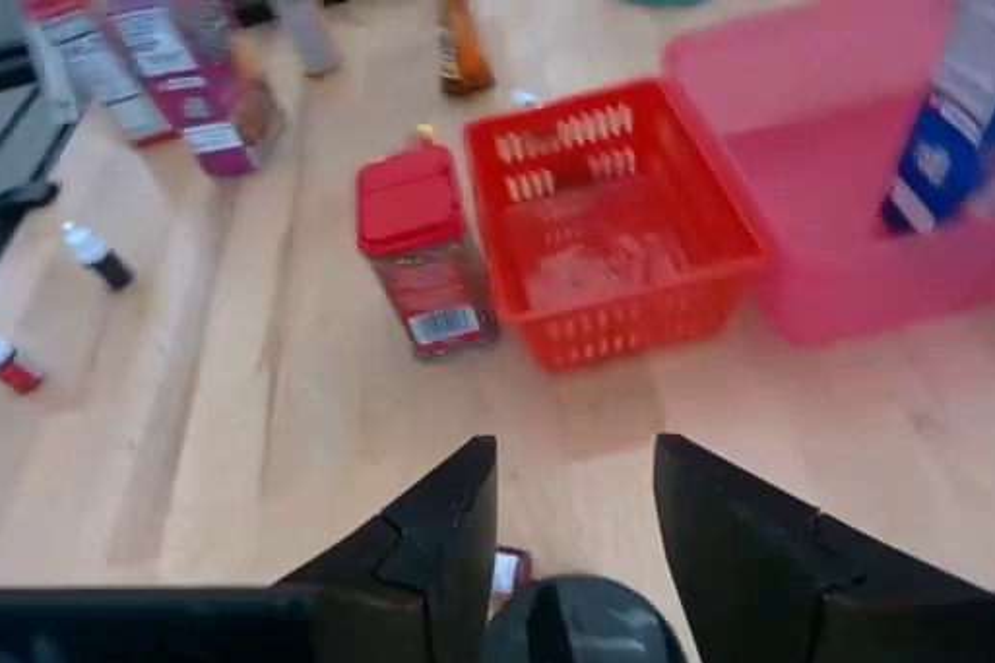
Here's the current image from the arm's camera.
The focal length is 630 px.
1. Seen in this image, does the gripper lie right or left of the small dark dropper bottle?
Right.
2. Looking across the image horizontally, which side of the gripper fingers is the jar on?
Left.
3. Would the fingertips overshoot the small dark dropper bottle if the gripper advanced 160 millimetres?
Nope.
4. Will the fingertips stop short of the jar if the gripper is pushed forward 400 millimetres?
Nope.
